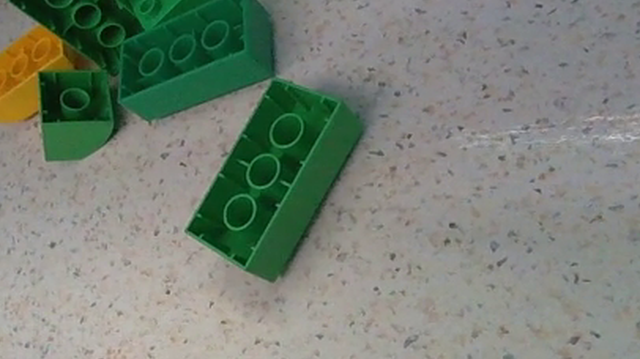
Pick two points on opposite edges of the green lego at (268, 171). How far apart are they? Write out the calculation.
Real size: about 3.6 cm
Edge pixels: (232, 151), (321, 201)
Apparent size = sqrt((321 - 232)^2 + (201 - 151)^2) = 102 px
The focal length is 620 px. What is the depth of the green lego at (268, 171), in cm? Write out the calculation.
Depth = focal length * real size / apparent size = 620 * 3.6 / 102 = 21.9 cm
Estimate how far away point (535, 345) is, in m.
0.170
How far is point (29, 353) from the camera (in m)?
0.273
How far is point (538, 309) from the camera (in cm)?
17.2
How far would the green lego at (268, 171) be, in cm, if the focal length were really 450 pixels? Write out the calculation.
Depth = focal length * real size / apparent size = 450 * 3.6 / 102 = 15.9 cm
